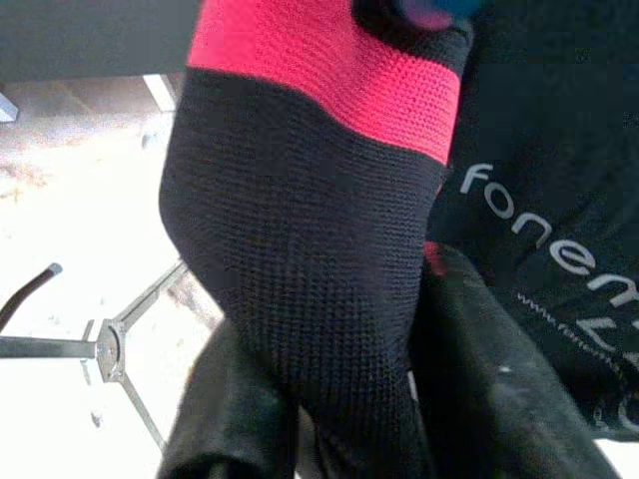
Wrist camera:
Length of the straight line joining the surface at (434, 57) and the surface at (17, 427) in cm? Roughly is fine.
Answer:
98 cm.
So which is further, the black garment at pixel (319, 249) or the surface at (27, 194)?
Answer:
The surface at (27, 194).
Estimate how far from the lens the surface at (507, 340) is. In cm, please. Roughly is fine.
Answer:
6 cm.
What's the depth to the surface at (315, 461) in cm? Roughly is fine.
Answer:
7 cm.
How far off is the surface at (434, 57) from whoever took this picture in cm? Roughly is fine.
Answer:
7 cm.
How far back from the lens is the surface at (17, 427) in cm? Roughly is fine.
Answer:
75 cm.
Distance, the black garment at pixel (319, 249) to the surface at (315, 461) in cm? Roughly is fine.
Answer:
4 cm.
